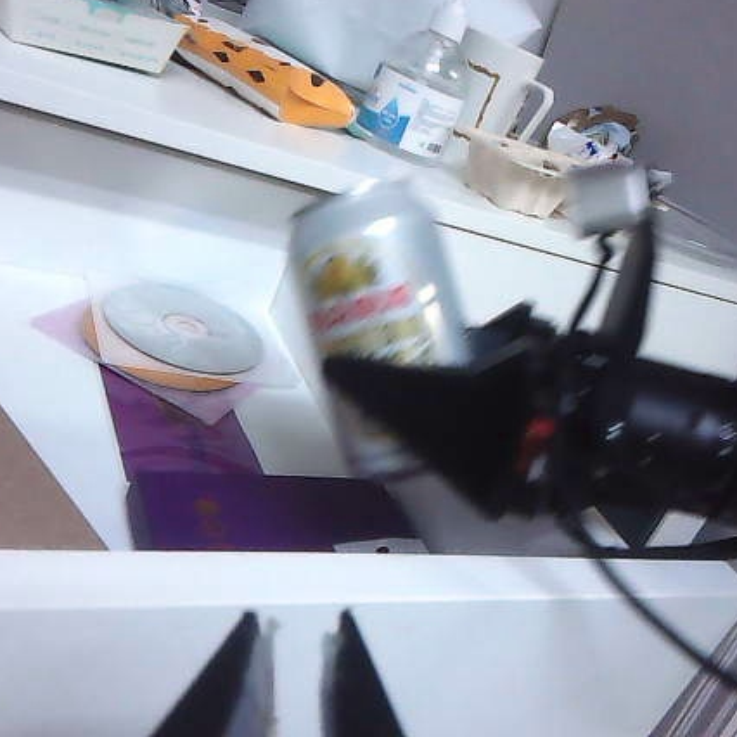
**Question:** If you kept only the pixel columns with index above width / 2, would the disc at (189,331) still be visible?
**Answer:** no

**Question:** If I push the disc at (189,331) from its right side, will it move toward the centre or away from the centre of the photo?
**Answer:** away from the centre

